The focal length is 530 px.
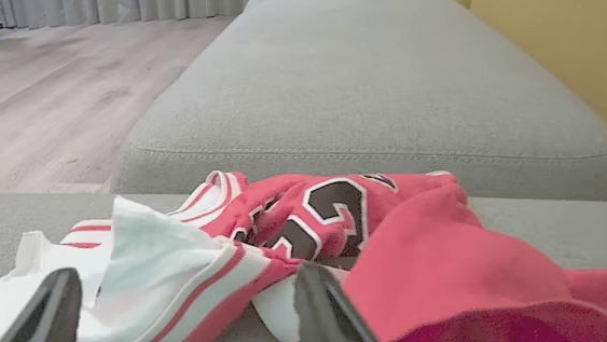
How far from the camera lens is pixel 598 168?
58.1cm

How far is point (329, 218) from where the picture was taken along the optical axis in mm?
267

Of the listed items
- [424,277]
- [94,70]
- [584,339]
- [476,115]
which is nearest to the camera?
[584,339]

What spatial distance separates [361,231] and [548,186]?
353mm

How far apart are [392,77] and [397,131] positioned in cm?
12.9

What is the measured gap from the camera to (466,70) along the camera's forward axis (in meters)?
0.737

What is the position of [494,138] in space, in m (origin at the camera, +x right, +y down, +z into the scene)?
(0.182, -0.029, 0.584)

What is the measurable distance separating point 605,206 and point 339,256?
0.732 ft

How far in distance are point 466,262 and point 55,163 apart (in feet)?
4.562

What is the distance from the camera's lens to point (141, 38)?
300.5 centimetres

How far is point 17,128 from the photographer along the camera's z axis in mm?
1649

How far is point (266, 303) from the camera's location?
228 millimetres

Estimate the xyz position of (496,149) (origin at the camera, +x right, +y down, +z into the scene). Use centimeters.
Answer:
(18.2, -1.8, 57.5)

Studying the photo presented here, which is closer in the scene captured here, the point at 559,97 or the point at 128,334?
the point at 128,334

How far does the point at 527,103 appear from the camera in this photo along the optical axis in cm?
65.2

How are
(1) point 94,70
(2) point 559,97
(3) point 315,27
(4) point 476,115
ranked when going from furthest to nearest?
(1) point 94,70 > (3) point 315,27 > (2) point 559,97 > (4) point 476,115

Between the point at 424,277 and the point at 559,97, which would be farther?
the point at 559,97

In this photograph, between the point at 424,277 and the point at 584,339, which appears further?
the point at 424,277

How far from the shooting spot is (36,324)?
0.082 metres

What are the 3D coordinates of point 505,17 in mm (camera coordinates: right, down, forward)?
(377, -290, 1177)

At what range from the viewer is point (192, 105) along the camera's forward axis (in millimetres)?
655

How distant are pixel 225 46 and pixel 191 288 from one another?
2.587ft

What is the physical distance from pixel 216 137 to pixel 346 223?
348 millimetres
